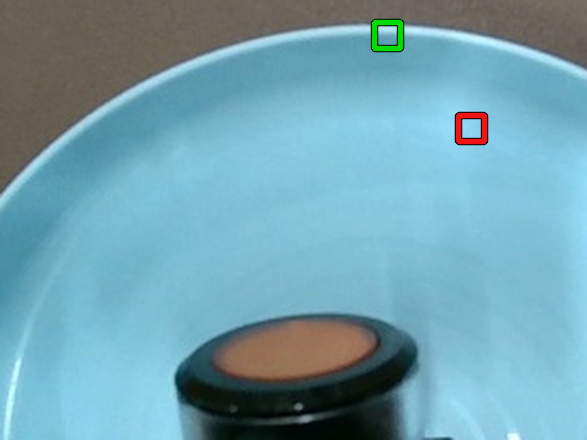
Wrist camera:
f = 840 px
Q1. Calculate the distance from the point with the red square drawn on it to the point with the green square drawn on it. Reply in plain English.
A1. Measured in 3D, the distance from the point with the red square drawn on it to the point with the green square drawn on it is 25 mm.

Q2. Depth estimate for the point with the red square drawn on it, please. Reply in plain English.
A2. From the viewpoint of this photo, the point with the red square drawn on it is 160 mm away.

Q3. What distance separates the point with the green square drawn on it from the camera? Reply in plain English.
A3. From where the picture was taken, the point with the green square drawn on it is about 150 mm away.

